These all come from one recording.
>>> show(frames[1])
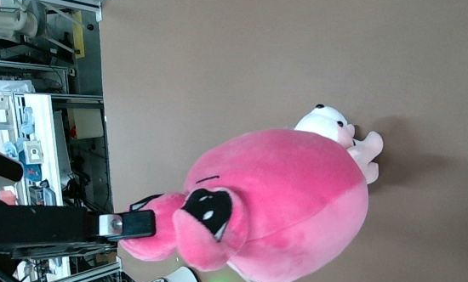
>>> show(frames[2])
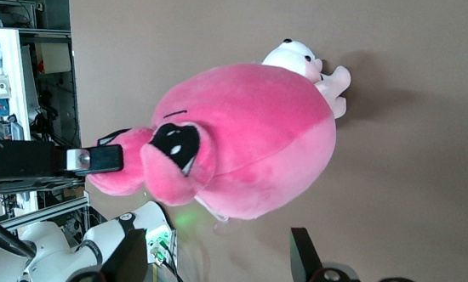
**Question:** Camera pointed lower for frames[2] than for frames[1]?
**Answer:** Yes

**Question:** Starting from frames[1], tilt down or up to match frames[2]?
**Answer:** Down

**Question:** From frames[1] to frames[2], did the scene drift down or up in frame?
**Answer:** Up

